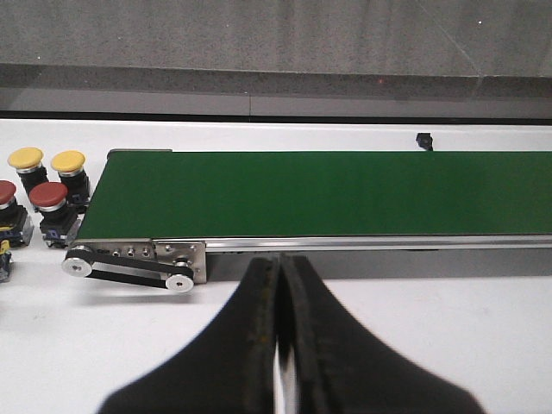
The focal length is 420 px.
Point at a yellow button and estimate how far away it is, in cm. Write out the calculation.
Pixel: (28, 157)
Endpoints: (9, 158), (41, 158)
Size in pixels = 41 - 9 = 32 px
Physical size ~ 3.6 cm
Distance = focal length * physical size / size in pixels = 420 * 3.6 / 32 = 47.2 cm
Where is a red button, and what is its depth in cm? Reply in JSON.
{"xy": [47, 194], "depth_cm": 46.1}
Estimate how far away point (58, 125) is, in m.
0.692
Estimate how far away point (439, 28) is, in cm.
83.6
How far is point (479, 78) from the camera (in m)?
0.680
